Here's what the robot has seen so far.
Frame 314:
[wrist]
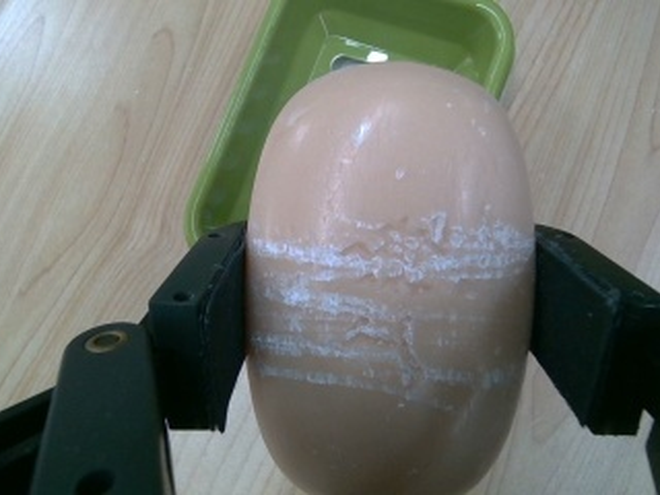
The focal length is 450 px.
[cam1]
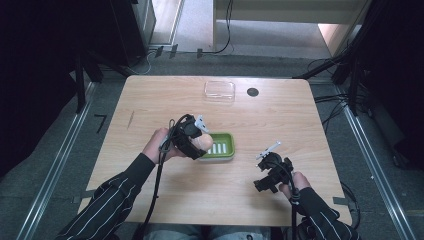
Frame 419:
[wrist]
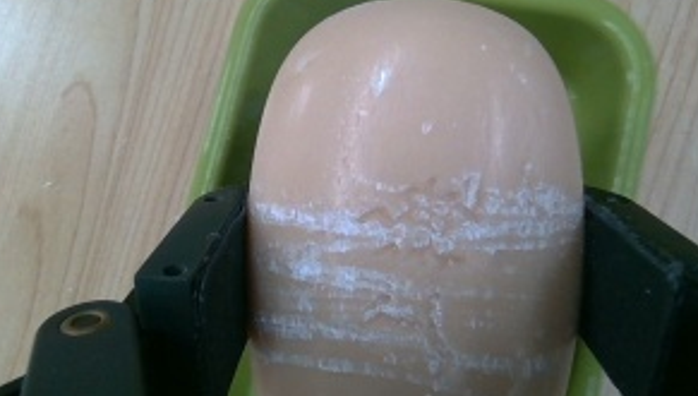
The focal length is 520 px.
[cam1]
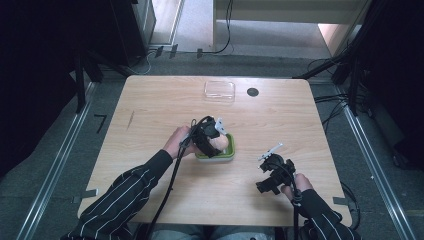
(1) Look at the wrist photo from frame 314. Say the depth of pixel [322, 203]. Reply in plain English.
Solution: Maybe 7.5 cm.
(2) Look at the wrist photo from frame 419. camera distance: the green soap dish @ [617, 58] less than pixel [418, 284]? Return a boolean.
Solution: false
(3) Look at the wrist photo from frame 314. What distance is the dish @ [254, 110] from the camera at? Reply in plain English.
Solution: That's 17.4 cm.
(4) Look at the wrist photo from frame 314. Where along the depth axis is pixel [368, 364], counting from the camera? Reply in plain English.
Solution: The camera is 7.4 cm from pixel [368, 364].
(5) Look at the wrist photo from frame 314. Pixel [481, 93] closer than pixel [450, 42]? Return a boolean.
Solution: true
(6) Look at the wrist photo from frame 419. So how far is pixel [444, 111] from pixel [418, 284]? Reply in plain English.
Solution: ~2.5 cm
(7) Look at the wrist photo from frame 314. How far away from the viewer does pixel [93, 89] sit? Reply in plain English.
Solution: I'd estimate 21.5 cm.
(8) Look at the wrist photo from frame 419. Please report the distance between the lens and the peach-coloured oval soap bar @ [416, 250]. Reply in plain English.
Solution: 7.2 cm or so.
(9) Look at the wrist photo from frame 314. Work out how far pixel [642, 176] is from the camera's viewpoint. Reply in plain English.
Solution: That's 17.9 cm.
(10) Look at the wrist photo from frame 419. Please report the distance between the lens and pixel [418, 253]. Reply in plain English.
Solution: Close to 7.2 cm.
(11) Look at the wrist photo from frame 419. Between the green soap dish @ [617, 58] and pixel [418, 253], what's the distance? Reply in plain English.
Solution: Roughly 6.3 cm in a straight line.
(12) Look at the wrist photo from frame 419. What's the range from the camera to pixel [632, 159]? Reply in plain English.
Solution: Approximately 10.0 cm.
